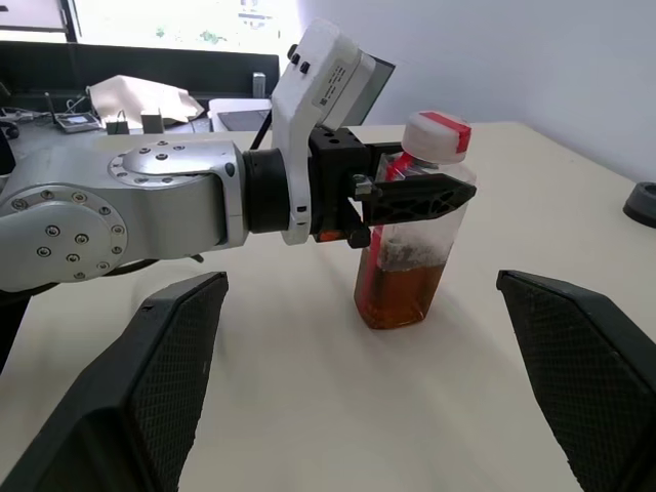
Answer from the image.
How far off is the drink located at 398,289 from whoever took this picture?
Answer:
29.3 cm
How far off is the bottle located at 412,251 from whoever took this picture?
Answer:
27.0 cm
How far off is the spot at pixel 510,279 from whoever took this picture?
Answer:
9.9 cm
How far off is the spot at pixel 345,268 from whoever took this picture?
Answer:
37.1 cm
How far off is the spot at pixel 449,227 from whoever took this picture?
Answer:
26.2 cm
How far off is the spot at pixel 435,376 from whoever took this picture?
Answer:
28.2 cm
